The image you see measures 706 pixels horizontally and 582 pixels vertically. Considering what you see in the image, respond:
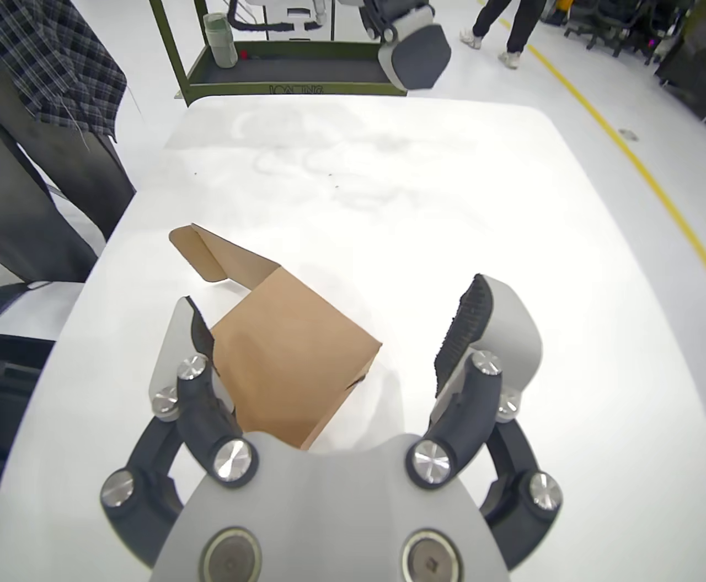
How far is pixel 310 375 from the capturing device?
13.7 cm

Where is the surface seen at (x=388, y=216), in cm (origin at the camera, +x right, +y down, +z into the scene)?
(5.1, -7.2, 30.1)

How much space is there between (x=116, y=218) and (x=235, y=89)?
1.596ft

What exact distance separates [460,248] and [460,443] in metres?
0.249

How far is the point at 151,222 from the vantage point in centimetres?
29.8

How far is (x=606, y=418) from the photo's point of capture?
7.72 inches

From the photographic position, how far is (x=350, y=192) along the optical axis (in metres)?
0.320

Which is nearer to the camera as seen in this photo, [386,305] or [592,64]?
[386,305]

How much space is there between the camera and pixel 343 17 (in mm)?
1306

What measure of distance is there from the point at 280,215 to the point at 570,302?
317mm

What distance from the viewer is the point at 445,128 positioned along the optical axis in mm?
390

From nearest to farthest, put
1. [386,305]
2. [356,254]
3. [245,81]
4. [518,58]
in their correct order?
[386,305]
[356,254]
[245,81]
[518,58]

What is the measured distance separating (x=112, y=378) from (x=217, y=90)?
2.761 ft

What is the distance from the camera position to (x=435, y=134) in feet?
1.252

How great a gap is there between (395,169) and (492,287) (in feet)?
0.950

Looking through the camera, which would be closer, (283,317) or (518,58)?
(283,317)

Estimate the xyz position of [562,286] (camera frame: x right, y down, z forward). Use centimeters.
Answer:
(22.5, 0.7, 25.7)

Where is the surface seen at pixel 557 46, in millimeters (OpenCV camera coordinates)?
(2511, -2728, 2726)

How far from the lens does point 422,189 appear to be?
1.062 ft

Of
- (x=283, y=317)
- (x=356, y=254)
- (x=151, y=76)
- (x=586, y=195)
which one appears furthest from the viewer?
(x=151, y=76)

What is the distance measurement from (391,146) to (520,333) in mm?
349

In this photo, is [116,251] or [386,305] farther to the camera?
[116,251]

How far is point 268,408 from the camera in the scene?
128 millimetres
